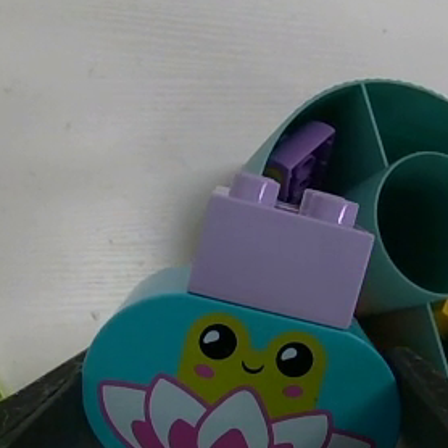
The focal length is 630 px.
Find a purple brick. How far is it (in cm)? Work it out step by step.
Location: (284, 260)
Opposite edges: (203, 228), (364, 269)
Size in pixels = √((364 - 203)² + (269 - 228)²) = 166 px
Physical size ≈ 3.0 cm
Distance = focal length · physical size / size in pixels = 630 · 3.0 / 166 = 11.4 cm
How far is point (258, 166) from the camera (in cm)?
26.9
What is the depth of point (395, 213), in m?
0.32
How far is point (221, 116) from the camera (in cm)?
36.3
